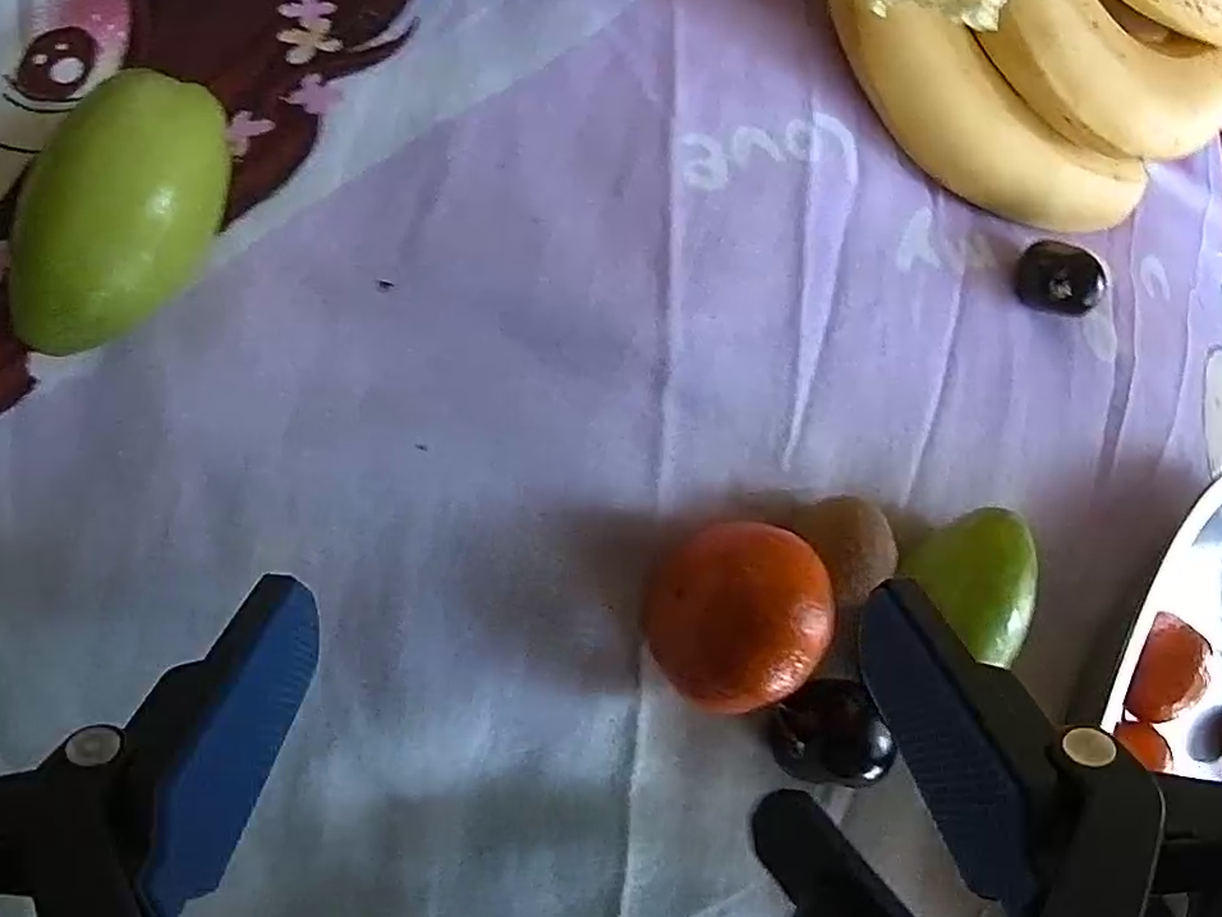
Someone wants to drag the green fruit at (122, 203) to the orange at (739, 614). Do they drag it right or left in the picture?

Right.

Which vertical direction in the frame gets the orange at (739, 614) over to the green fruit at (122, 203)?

Up.

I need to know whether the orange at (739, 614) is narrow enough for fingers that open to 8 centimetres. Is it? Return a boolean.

True

